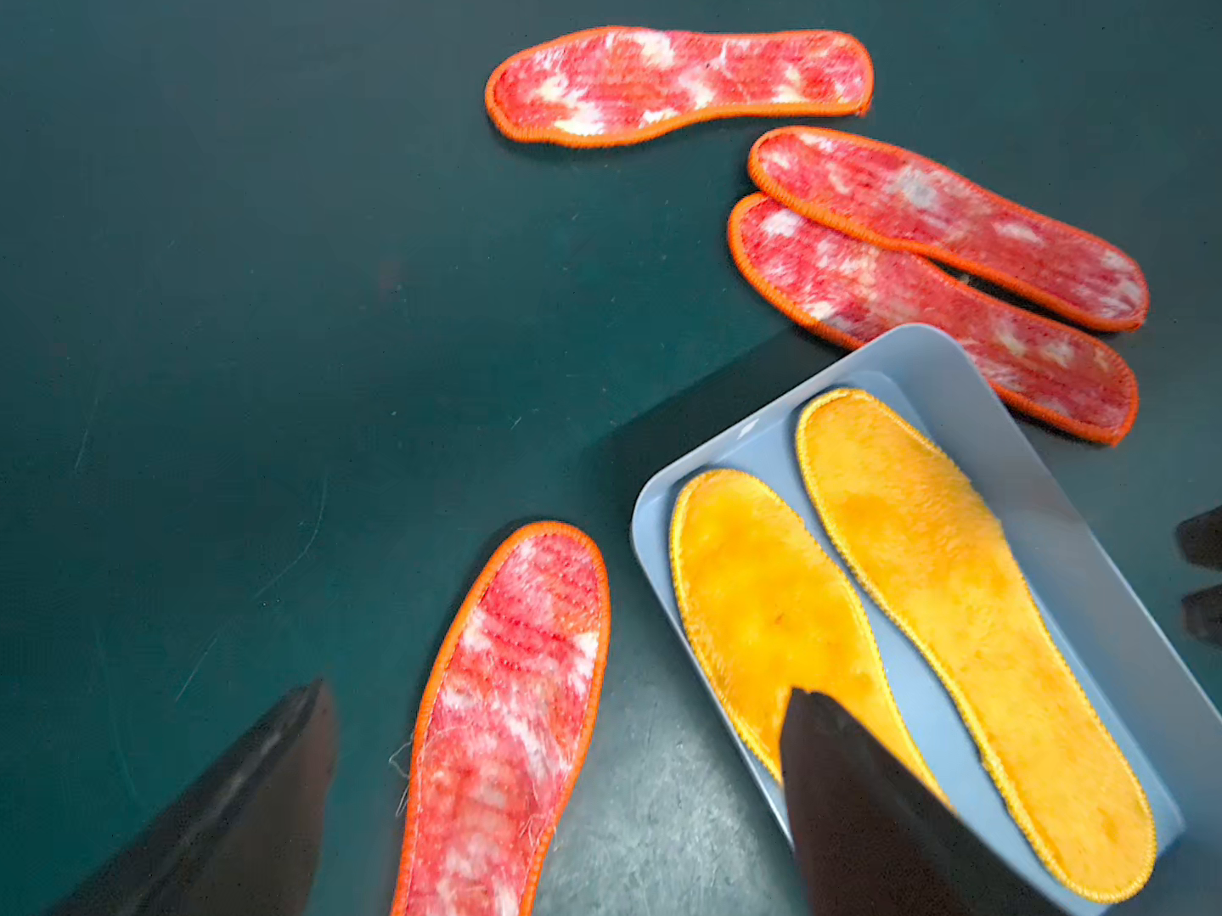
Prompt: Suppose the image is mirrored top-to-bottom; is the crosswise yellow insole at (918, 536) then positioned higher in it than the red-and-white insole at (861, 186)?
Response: yes

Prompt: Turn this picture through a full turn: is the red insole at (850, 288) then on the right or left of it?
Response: right

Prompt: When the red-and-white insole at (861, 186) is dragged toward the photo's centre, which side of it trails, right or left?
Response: right

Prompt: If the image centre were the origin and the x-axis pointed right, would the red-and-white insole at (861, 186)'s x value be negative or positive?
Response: positive

